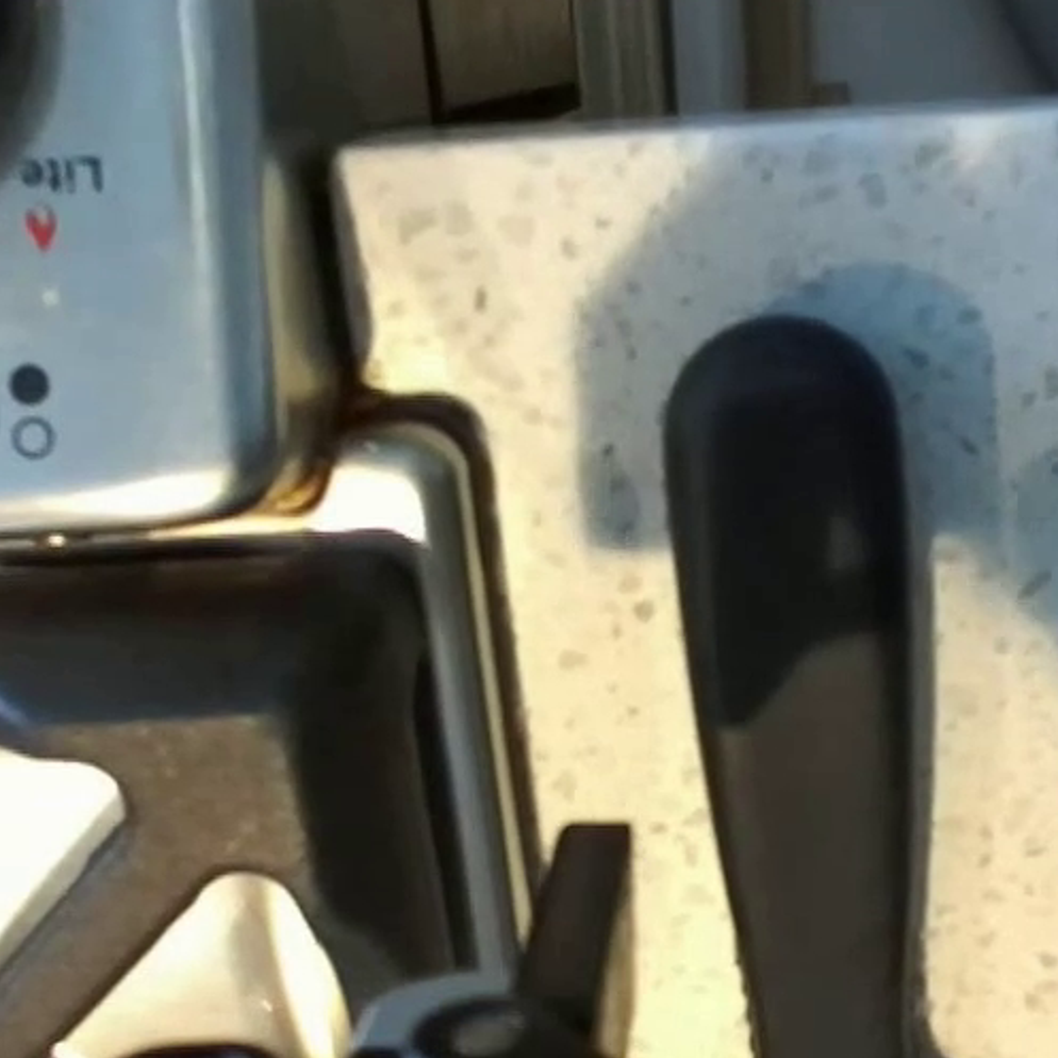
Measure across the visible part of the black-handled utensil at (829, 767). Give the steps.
Real span ~ 2.8 cm
Endpoints: (706, 781), (922, 758)
Span in the image = sqrt((922 - 706)**2 + (781 - 758)**2) = 217 px
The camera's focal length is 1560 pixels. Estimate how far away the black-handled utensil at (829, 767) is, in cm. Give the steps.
Distance = focal length * real span / span in the image = 1560 * 2.8 / 217 = 20.1 cm
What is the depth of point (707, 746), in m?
0.203
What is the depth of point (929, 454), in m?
0.205
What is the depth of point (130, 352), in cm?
16.9
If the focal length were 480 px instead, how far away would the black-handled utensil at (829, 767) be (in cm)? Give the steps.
Distance = focal length * real span / span in the image = 480 * 2.8 / 217 = 6.2 cm
